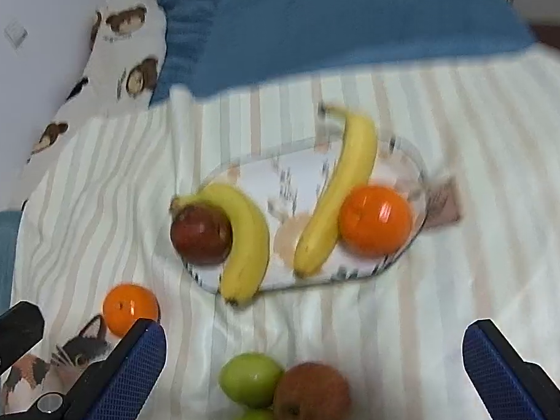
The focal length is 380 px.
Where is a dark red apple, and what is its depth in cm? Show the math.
Location: (201, 233)
Endpoints: (201, 204), (201, 266)
Size in pixels = 266 - 204 = 62 px
Physical size ~ 6.5 cm
Distance from the camera = focal length * physical size / size in pixels = 380 * 6.5 / 62 = 39.8 cm
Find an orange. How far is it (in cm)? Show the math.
Location: (376, 220)
Endpoints: (339, 214), (413, 229)
Size in pixels = sqrt((413 - 339)**2 + (229 - 214)**2) = 76 px
Physical size ~ 6.6 cm
Distance from the camera = focal length * physical size / size in pixels = 380 * 6.6 / 76 = 33.0 cm
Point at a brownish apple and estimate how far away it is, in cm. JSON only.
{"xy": [313, 398], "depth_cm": 27.3}
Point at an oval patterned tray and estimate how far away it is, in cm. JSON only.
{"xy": [267, 174], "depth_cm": 42.7}
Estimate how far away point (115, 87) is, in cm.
107.2
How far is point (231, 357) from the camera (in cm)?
33.7
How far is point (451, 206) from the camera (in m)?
0.334
